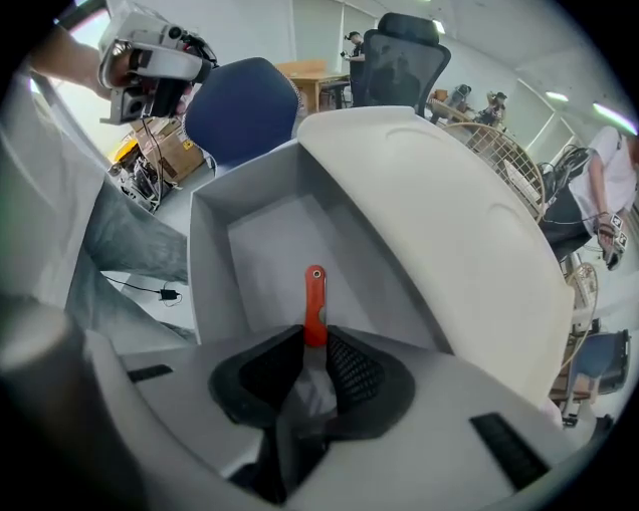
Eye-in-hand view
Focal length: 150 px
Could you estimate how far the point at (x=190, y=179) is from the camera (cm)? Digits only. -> 113.7
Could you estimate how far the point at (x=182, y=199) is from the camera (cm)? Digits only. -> 105.8
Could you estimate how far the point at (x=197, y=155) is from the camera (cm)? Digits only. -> 108.2
